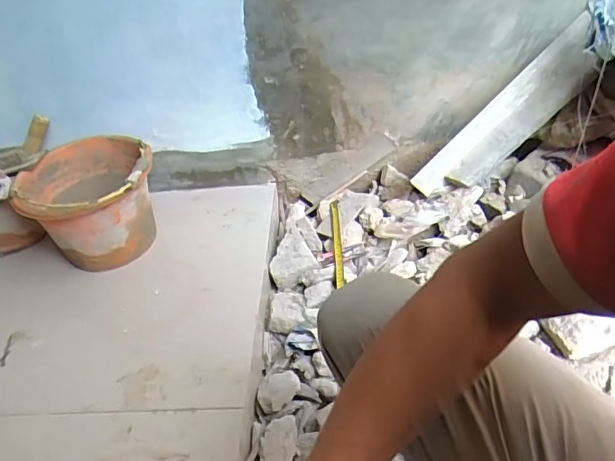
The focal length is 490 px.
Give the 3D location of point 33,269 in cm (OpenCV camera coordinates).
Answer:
(-64.7, 9.2, 115.8)

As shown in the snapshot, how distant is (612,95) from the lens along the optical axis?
923mm

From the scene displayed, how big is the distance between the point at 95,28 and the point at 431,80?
2.375 ft

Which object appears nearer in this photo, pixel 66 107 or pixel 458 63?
pixel 458 63

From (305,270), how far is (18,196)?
1.859 ft

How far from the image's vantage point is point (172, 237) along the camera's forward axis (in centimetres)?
110.0

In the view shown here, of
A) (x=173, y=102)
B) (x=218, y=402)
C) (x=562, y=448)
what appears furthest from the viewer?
(x=173, y=102)

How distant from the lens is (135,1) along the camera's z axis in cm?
96.7

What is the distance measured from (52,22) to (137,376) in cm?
73.6

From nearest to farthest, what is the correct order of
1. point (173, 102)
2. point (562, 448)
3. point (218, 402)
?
point (562, 448)
point (218, 402)
point (173, 102)

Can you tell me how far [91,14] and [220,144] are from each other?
0.378 meters

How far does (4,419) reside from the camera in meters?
0.786

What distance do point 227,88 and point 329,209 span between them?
0.371m

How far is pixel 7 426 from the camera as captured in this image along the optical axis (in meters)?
0.776

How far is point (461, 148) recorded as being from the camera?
1034 mm

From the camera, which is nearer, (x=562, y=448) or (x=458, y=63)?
(x=562, y=448)

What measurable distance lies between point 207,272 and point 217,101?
38.9cm

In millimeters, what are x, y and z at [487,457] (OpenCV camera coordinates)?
(143, 180, 392)

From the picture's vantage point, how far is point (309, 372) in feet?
2.784

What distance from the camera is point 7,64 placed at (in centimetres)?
109.4

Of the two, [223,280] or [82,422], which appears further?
[223,280]

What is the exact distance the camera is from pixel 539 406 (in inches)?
15.63

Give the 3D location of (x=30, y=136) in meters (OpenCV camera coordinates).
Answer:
(-0.634, -0.215, 1.120)
